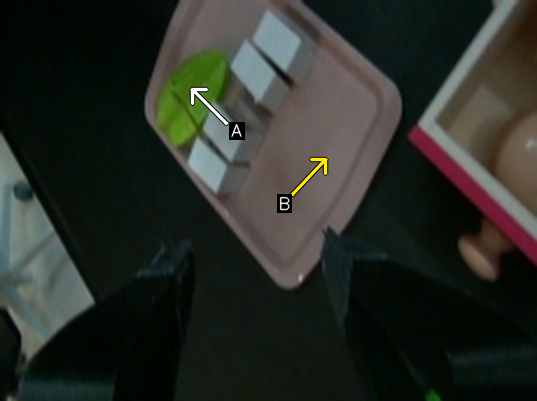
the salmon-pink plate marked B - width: 24.2 cm
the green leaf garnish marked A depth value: 36.1 cm
